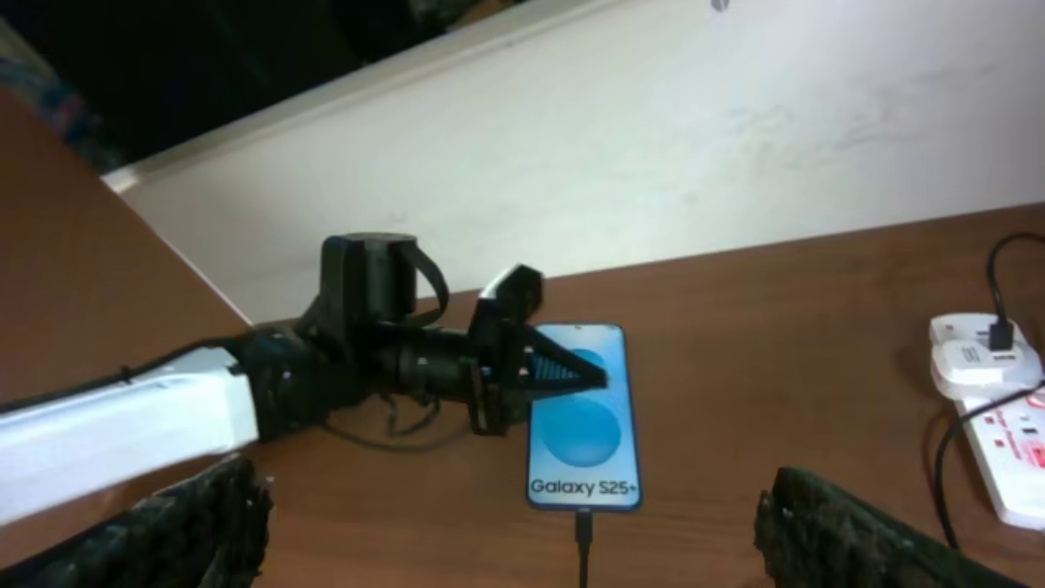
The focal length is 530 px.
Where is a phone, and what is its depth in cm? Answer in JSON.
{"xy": [582, 467], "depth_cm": 36.0}
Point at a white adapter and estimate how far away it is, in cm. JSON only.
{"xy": [977, 374], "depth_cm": 44.7}
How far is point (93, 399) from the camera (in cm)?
28.7
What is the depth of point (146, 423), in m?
0.298
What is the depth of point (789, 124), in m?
0.625
